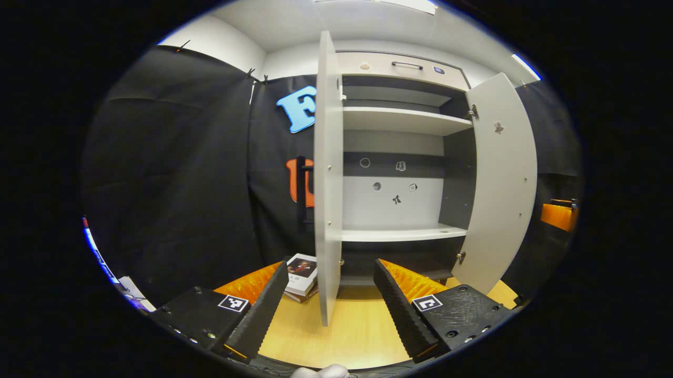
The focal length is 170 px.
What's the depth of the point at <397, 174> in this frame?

562 mm

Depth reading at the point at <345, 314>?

396 mm

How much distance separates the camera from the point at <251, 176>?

708 mm

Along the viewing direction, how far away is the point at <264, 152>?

699 mm

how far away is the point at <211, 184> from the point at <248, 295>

656 mm

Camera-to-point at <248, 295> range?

82 mm

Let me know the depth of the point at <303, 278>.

439 mm

